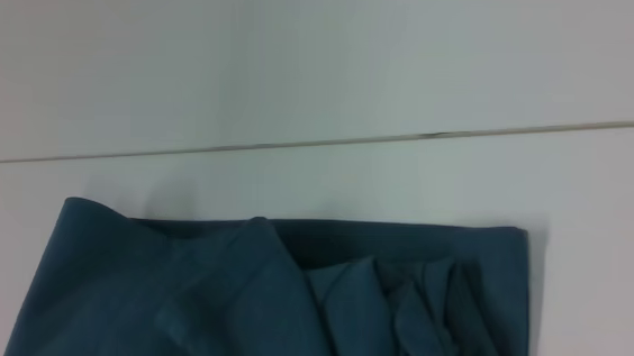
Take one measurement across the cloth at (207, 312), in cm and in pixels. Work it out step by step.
Actual size: about 25.0 cm
Opposite edges: (20, 312), (527, 312)
Size in the image = 527 - 20 = 507 px
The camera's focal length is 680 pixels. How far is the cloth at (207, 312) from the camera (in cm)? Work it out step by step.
Depth = focal length * actual size / size in the image = 680 * 25.0 / 507 = 33.5 cm
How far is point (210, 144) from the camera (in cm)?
45.6
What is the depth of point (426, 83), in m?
0.41
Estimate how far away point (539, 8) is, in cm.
39.8
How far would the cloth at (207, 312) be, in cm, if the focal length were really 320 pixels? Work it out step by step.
Depth = focal length * actual size / size in the image = 320 * 25.0 / 507 = 15.8 cm
